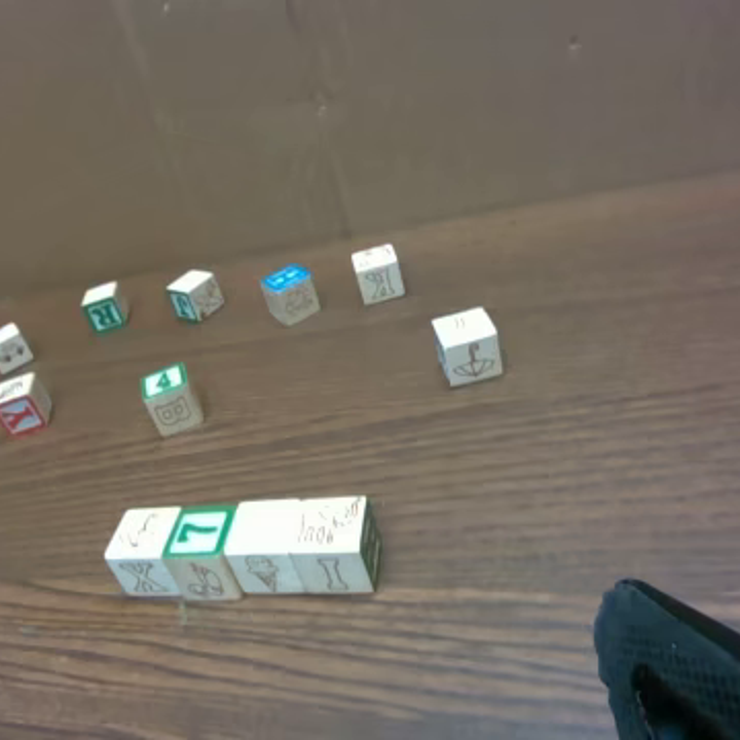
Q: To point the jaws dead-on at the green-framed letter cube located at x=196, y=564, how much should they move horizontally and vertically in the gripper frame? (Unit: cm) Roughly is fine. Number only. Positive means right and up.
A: -4, -13
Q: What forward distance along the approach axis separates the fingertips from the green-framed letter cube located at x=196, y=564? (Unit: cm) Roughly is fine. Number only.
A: 15
